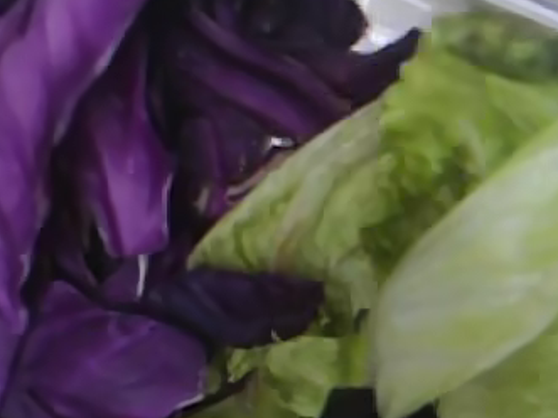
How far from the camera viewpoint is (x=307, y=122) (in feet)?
0.536

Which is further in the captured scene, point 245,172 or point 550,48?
point 245,172

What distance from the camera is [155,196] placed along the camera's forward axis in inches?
6.37

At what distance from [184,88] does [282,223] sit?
0.032 meters

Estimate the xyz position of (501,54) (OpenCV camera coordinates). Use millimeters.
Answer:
(39, -27, 142)

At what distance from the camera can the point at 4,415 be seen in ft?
0.564

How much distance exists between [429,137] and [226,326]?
0.056m

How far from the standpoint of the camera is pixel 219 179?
6.66 inches

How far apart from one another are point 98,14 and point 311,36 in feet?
0.125

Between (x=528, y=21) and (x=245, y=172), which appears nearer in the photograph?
(x=528, y=21)

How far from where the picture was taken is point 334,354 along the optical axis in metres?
0.155

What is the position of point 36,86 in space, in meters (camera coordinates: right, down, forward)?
(-0.042, -0.021, 0.152)

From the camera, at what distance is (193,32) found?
6.27 inches

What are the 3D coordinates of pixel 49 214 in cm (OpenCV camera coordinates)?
(-4.4, 0.1, 16.7)

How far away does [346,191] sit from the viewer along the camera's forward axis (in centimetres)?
15.5

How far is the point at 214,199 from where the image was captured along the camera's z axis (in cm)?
16.9

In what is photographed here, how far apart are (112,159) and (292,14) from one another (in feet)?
0.143

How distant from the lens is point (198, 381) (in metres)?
0.164

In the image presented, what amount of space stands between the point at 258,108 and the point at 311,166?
0.66 inches

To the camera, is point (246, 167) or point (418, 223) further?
point (246, 167)

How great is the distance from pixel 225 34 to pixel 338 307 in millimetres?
56
